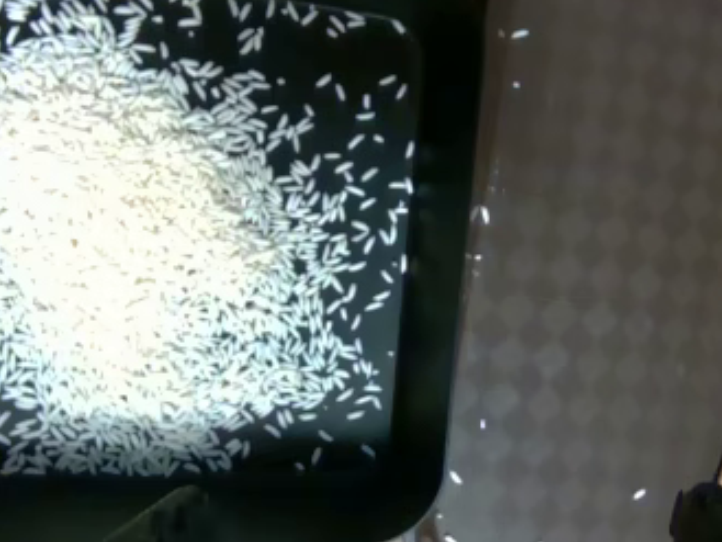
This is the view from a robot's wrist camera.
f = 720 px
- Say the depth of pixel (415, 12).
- 24.4 centimetres
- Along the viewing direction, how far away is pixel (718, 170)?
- 27.7 centimetres
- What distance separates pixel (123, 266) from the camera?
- 24.5 centimetres
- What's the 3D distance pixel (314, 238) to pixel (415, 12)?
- 8.5 centimetres
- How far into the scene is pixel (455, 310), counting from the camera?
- 24.1 centimetres
